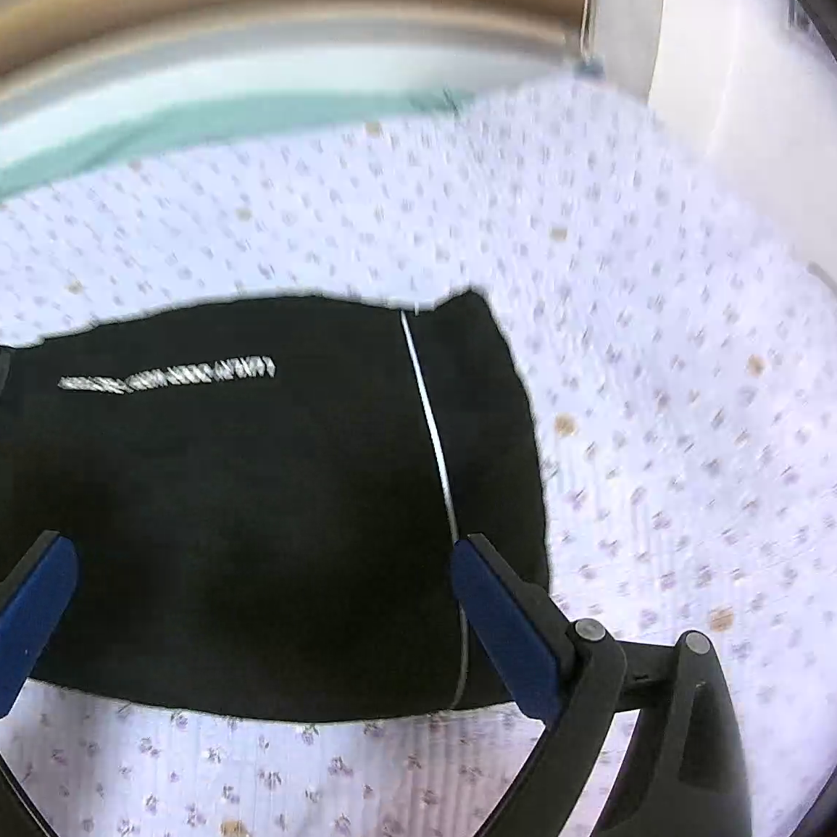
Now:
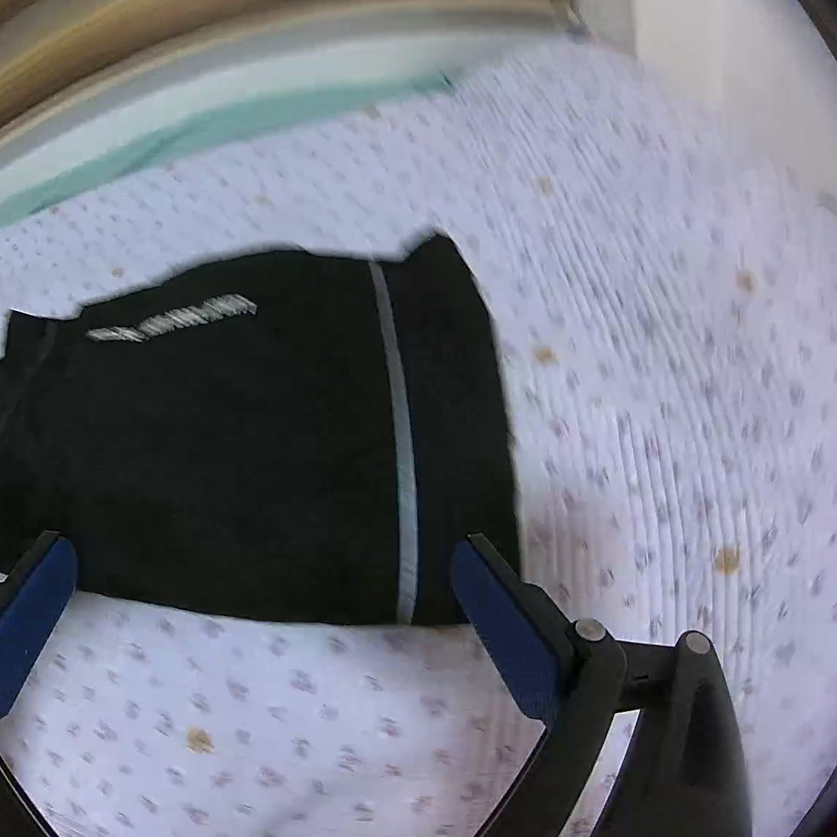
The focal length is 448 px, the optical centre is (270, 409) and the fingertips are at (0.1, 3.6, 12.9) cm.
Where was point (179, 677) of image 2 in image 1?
[200, 770]
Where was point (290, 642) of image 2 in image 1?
[320, 732]
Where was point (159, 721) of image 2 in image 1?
[184, 813]
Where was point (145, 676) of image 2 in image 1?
[161, 770]
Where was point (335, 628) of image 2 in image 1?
[369, 721]
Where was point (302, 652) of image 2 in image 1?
[335, 741]
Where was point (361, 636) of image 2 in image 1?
[397, 726]
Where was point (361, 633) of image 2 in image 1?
[396, 723]
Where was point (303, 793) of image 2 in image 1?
out of view
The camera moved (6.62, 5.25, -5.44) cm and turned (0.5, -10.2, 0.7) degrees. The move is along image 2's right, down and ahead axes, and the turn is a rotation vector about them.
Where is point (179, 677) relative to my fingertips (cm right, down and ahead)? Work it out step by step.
In image 1: (200, 770)
Lens distortion: noticeable, but triangulation still works here
Corrected for the turn = (200, 770) rotated by (-0.5, 10.2, -0.7) degrees = (285, 773)
Disparity in x = 285 - 179 = 106 px
Pixels from centre = 285 - 270 = 15 px
Depth = (focal length * move right - pixels from centre * move ahead) / disparity = (448 * 6.62 - 15 * (-5.44)) / 106 = (2965.76 - (-81.6)) / 106 = 3047.36 / 106 = 28.7 cm
Right of the camera: about -6.8 cm
Down from the camera: about 20.1 cm
Offset = (right, down, depth) - fingertips = (-6.8, 20.1, 28.7) - (0.1, 3.6, 12.9) = (-6.9, 16.5, 15.8) cm
Between the fingers? no
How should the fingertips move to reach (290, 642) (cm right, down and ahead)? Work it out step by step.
In image 1: (320, 732)
Lens distortion: too large to triangulate
Depth: about 28.7 cm
Right of the camera: about 1.4 cm
Down from the camera: about 16.5 cm
Offset = (right, down, depth) - fingertips = (1.4, 16.5, 28.7) - (0.1, 3.6, 12.9) = (1.3, 12.9, 15.8) cm
Between the fingers? no
